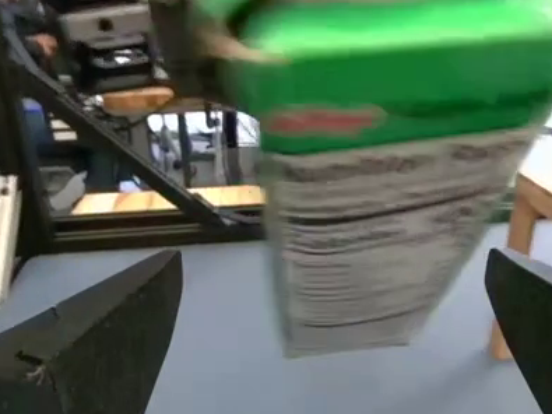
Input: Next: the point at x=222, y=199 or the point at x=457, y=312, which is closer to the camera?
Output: Looks like the point at x=457, y=312.
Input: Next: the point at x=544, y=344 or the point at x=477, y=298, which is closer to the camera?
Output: Looks like the point at x=544, y=344.
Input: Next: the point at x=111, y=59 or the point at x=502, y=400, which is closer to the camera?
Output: Looks like the point at x=111, y=59.
